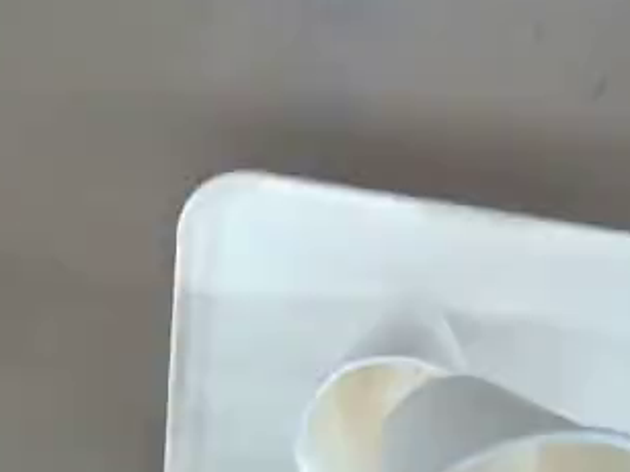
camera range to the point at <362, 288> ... 39.0 cm.
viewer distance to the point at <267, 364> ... 40.6 cm.
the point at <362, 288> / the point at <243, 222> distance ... 6.5 cm.
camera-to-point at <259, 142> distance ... 38.4 cm.
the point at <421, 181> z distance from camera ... 37.8 cm.
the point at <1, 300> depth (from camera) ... 42.1 cm.
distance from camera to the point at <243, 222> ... 39.1 cm.
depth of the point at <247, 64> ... 37.7 cm.
